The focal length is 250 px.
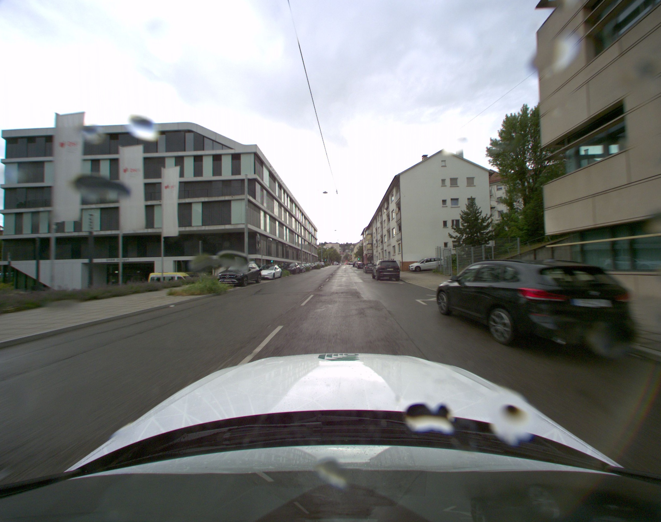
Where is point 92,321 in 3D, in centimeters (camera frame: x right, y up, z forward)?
(-727, -183, 742)

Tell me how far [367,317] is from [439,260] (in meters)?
21.5

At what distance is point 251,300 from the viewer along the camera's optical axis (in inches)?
456

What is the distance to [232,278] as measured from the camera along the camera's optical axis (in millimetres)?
16635

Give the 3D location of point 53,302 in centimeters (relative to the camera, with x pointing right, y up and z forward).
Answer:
(-1118, -170, 981)

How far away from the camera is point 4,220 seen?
3507 centimetres

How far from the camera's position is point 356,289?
1464 centimetres

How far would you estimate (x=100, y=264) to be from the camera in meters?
36.8

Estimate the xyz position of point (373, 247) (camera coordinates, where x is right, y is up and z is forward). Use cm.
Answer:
(1016, 318, 6477)

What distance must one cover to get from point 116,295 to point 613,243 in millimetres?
21633

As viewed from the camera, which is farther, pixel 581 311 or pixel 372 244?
pixel 372 244

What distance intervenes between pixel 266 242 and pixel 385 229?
21.2m

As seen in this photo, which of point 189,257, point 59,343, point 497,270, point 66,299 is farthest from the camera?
point 189,257

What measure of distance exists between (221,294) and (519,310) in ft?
43.2

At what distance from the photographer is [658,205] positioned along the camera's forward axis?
7.63m

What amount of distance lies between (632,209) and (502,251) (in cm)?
1606

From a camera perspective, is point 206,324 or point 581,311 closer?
point 581,311

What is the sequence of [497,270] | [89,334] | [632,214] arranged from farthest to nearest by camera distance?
[632,214] > [89,334] > [497,270]

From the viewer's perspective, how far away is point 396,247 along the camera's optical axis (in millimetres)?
36449

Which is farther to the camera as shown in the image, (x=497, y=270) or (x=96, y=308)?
(x=96, y=308)

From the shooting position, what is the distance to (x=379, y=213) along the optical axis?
51.7 m

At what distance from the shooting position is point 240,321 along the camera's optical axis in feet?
23.6

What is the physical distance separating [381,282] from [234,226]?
66.3ft
